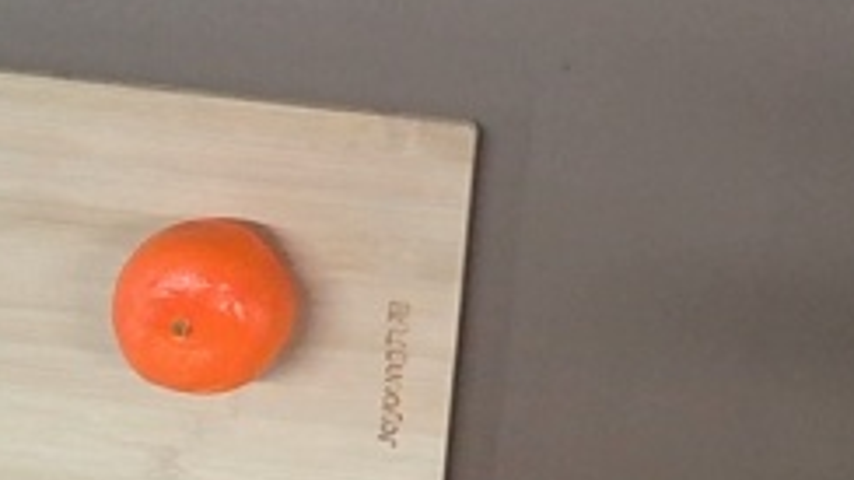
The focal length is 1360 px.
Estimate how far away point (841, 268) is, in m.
0.624
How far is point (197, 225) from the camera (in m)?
0.594
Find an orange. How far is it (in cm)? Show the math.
Pixel: (208, 303)
Edge pixels: (113, 304), (299, 304)
Size in pixels = 299 - 113 = 186 px
Actual size ≈ 7.6 cm
Distance = focal length * actual size / size in pixels = 1360 * 7.6 / 186 = 55.6 cm
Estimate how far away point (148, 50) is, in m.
0.609
